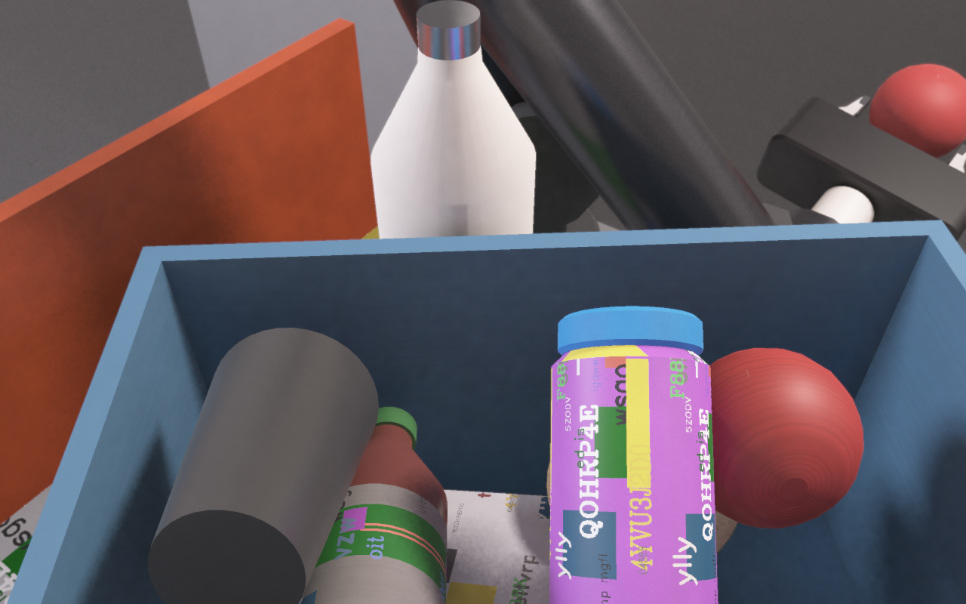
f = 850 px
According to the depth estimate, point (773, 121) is 2600 millimetres from the camera.
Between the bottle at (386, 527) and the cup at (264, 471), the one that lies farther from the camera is the bottle.
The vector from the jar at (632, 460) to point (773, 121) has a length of 2510 millimetres.
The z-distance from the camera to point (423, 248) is 419 millimetres.
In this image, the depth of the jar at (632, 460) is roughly 310 millimetres.
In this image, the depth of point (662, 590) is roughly 301 millimetres.
